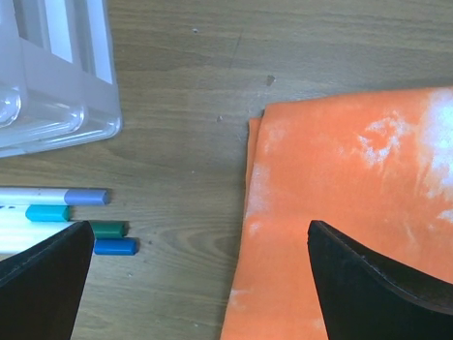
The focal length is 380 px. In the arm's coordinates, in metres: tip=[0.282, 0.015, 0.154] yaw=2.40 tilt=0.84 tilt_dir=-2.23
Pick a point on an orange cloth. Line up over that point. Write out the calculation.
Orange cloth: at (409, 170)
Going straight down, the gripper lands at: (221, 200)
Gap right in the image ≈ 0.123 m
Gap up in the image ≈ 0.021 m
Image right, in the arm's axes = (cos(yaw), sin(yaw)) = (cos(2.40), sin(2.40)) = (-0.737, 0.675)
Image up, in the arm's axes = (-sin(yaw), cos(yaw)) = (-0.675, -0.737)
Move = gap right * image right + gap up * image up = 0.123 * (-0.737, 0.675) + 0.021 * (-0.675, -0.737) = (-0.105, 0.068) m
New position = tip + move = (0.282, 0.015) + (-0.105, 0.068) = (0.177, 0.083) m
Length of the move = sqrt((-0.105)^2 + 0.068^2) = 0.125 m
Lined up already (within 0.02 m)? 0.125 >= 0.02, so no
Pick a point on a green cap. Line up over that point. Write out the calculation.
Green cap: at (38, 212)
Going straight down, the gripper lands at: (221, 200)
Gap right in the image ≈ -0.141 m
Gap up in the image ≈ -0.009 m
Image right, in the arm's axes = (cos(yaw), sin(yaw)) = (cos(2.40), sin(2.40)) = (-0.737, 0.675)
Image up, in the arm's axes = (-sin(yaw), cos(yaw)) = (-0.675, -0.737)
Move = gap right * image right + gap up * image up = -0.141 * (-0.737, 0.675) + (-0.009) * (-0.675, -0.737) = (0.110, -0.089) m
New position = tip + move = (0.282, 0.015) + (0.110, -0.089) = (0.392, -0.074) m
Length of the move = sqrt(0.110^2 + (-0.089)^2) = 0.141 m
Lined up already (within 0.02 m)? 0.141 >= 0.02, so no
